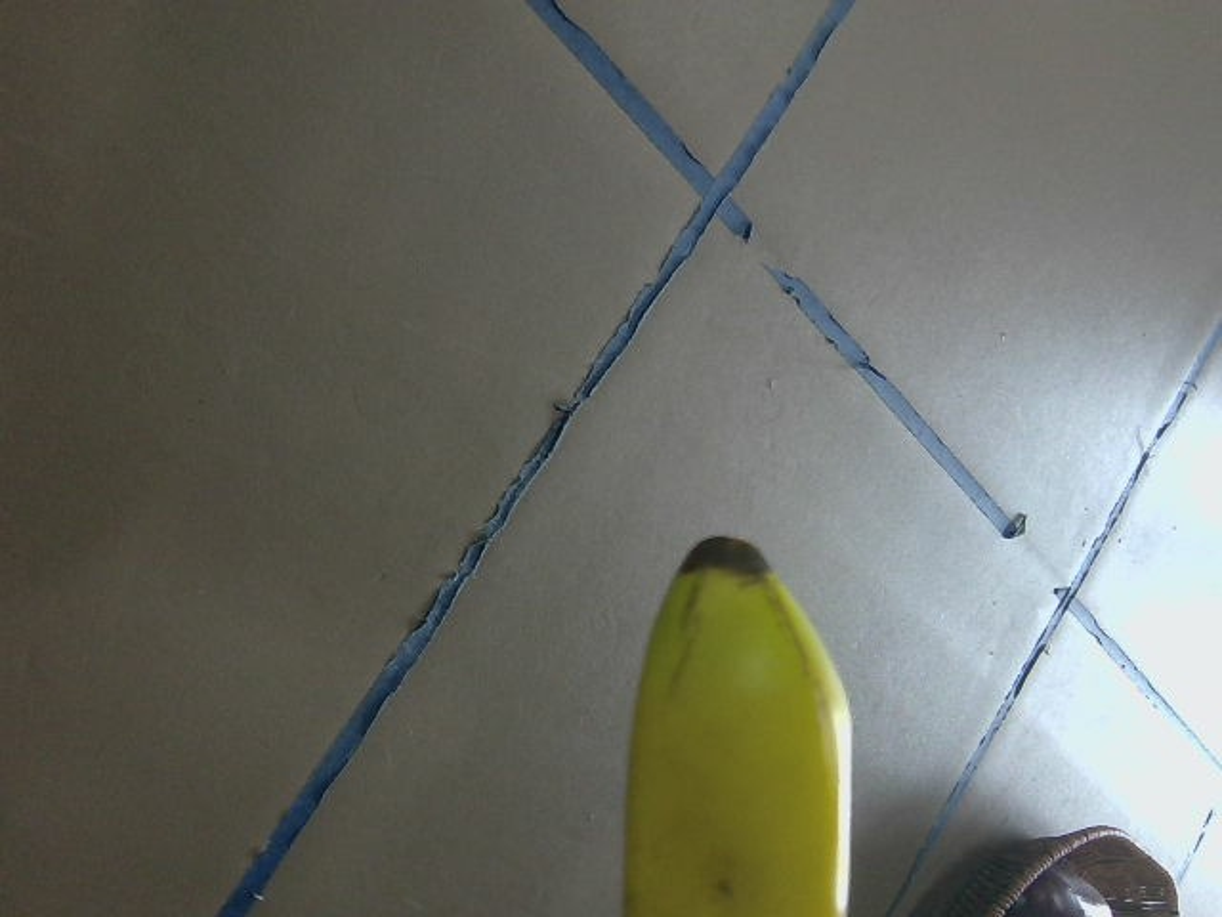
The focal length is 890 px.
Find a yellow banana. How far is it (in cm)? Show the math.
Pixel: (739, 734)
Endpoints: (635, 726), (851, 729)
Span in the image = √((851 - 635)² + (729 - 726)²) = 216 px
True span ≈ 3.2 cm
Distance from the camera = focal length · true span / span in the image = 890 · 3.2 / 216 = 13.2 cm
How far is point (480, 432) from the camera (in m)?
0.339
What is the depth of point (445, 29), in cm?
30.0
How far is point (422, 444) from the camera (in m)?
0.328
